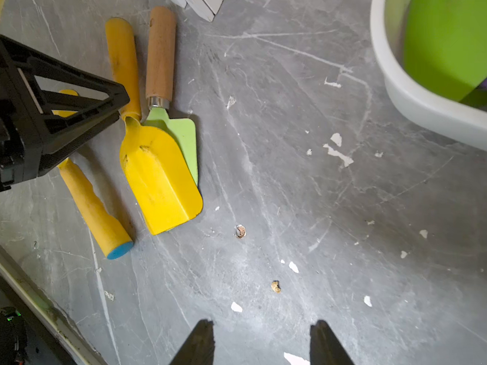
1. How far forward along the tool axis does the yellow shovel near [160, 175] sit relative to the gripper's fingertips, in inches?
It's 5.3 in.
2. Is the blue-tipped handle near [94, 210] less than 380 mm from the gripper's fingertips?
yes
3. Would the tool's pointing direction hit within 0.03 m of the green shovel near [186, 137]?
no
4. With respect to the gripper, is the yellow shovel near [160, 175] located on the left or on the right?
Left for the yellow shovel near [160, 175].
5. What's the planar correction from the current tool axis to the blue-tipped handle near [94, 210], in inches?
Move the gripper 6.2 in to the left and 1.4 in down.
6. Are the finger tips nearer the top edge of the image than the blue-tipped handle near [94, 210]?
No.
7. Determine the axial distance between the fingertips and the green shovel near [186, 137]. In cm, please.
Approximately 15.6 cm.
